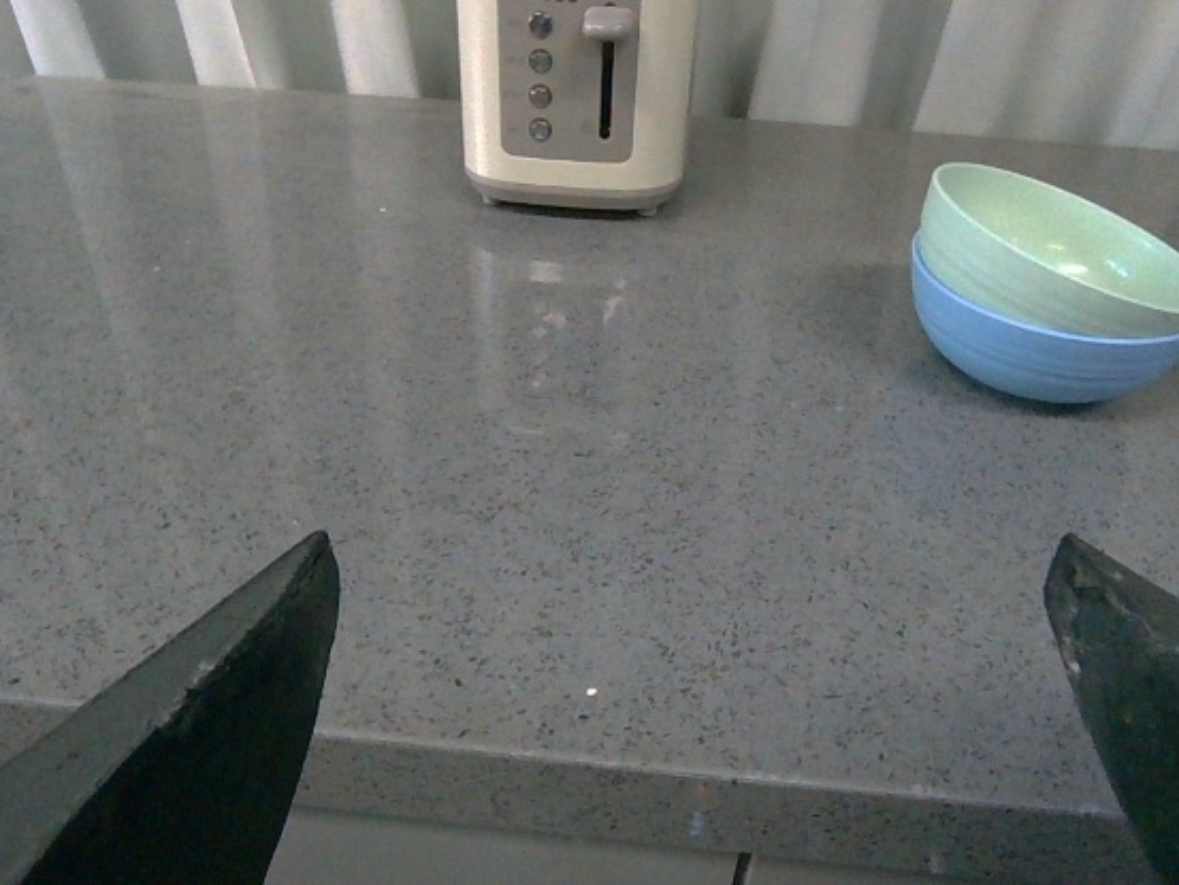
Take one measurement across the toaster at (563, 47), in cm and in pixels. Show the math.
Actual span ≈ 14.1 cm
Edges: (460, 40), (692, 56)
Span in pixels = √((692 - 460)² + (56 - 40)²) = 233 px
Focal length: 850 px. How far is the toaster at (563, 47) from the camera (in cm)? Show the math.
Depth = focal length × actual span / span in pixels = 850 × 14.1 / 233 = 51.4 cm
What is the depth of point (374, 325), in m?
0.444
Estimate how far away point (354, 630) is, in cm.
27.3
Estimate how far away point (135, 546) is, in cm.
30.1
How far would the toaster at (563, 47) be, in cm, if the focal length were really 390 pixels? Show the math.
Depth = focal length × actual span / span in pixels = 390 × 14.1 / 233 = 23.6 cm
